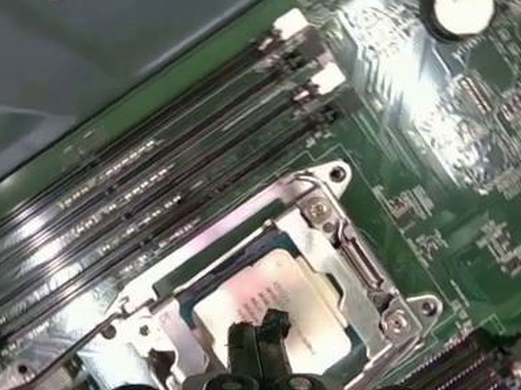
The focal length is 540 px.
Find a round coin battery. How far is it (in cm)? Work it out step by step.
Position in the image: (461, 6)
Edges: (428, 8), (495, 8)
Size in the image = 495 - 428 = 67 px
Physical size ≈ 2.3 cm
Depth = focal length · physical size / size in the image = 540 · 2.3 / 67 = 18.5 cm
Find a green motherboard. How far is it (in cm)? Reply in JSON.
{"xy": [472, 141], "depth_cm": 18.7}
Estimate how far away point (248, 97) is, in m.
0.18
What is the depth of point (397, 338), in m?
0.18
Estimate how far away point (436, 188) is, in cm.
18.7
